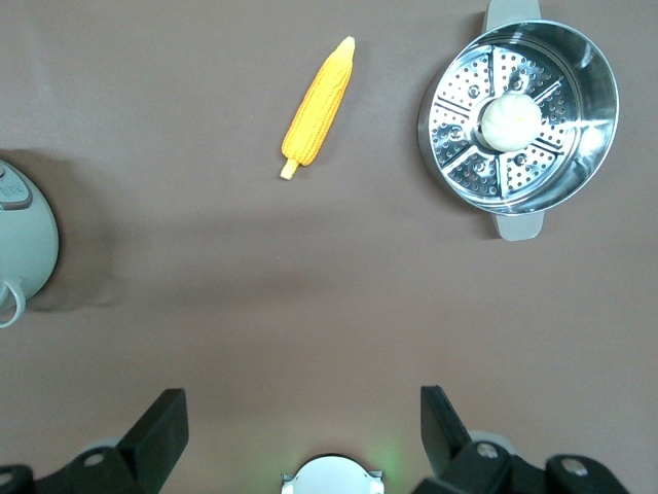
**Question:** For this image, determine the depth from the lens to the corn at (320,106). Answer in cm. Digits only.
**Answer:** 53.7

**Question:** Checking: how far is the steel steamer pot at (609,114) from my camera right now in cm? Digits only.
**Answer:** 51.3

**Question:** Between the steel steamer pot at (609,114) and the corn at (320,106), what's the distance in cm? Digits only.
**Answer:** 37.8

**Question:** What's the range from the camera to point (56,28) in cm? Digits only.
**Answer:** 55.5

